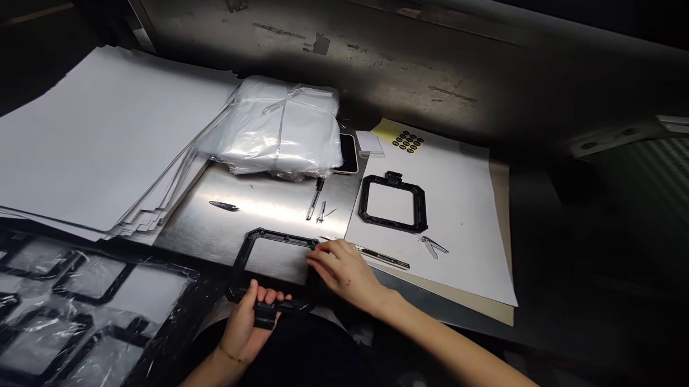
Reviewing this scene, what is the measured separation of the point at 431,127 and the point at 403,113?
95 mm

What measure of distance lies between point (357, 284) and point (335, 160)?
261mm

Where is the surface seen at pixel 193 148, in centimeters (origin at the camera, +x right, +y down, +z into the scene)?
(-27.4, -11.1, 25.5)

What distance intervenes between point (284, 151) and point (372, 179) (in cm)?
21.7

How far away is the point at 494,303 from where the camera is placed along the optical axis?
42.9cm

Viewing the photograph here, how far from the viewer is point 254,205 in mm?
308

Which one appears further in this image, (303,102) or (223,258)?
(303,102)

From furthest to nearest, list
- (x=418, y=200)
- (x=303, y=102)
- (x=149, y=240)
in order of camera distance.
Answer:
(x=418, y=200)
(x=303, y=102)
(x=149, y=240)

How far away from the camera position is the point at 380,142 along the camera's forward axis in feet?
1.669

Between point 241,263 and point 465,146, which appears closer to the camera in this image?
point 241,263

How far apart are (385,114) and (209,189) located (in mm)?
522

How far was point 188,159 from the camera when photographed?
25.6 centimetres

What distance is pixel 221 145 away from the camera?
26.7cm

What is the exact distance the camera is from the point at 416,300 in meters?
0.371

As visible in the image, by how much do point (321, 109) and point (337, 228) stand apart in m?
0.323

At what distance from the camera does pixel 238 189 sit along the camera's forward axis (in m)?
0.307

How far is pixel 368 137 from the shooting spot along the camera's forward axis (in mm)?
502

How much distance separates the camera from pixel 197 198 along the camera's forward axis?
0.265 meters

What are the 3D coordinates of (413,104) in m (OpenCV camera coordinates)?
(0.159, -0.293, 0.504)

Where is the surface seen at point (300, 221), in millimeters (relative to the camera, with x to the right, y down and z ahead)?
(-84, 71, 333)

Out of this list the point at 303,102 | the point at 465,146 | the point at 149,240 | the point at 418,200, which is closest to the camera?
the point at 149,240

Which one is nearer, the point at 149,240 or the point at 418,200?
the point at 149,240

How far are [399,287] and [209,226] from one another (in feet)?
1.193
